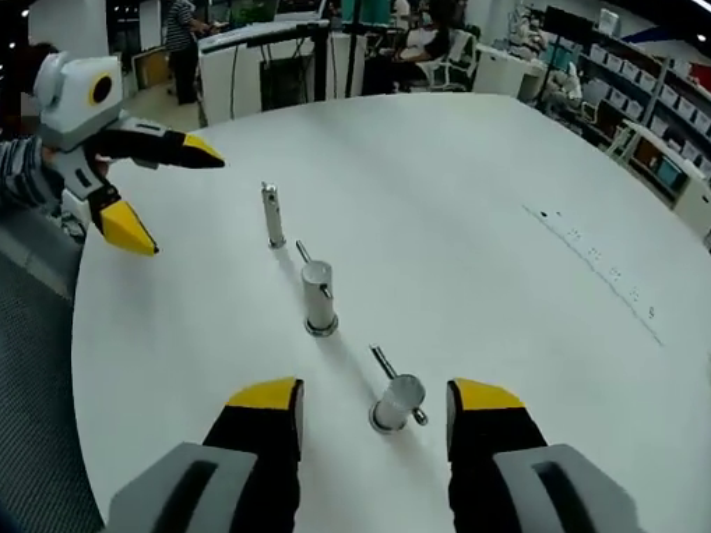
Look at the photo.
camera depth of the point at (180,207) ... 31.6cm
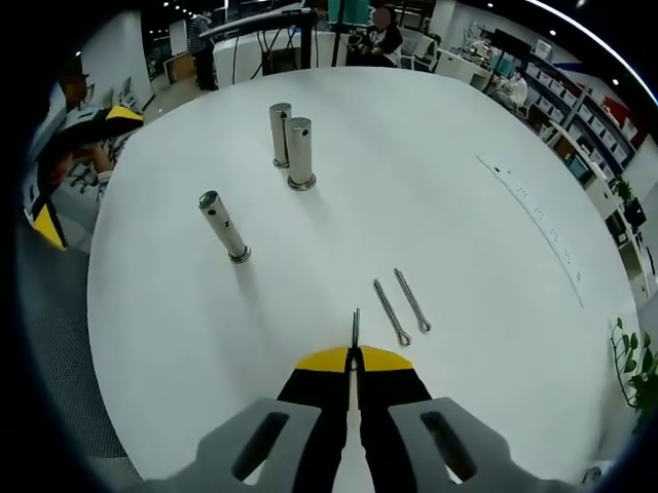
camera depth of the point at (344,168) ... 21.3cm
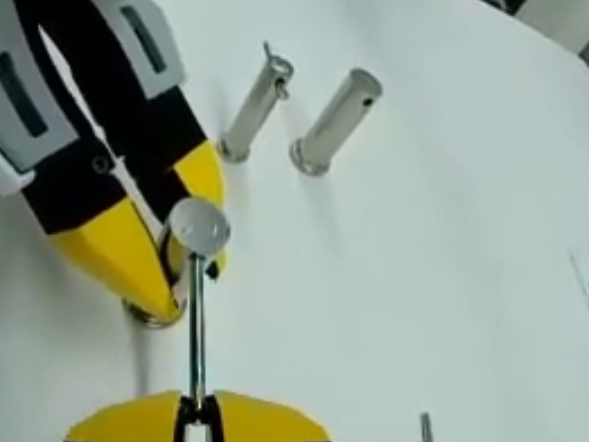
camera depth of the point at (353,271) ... 24.9cm
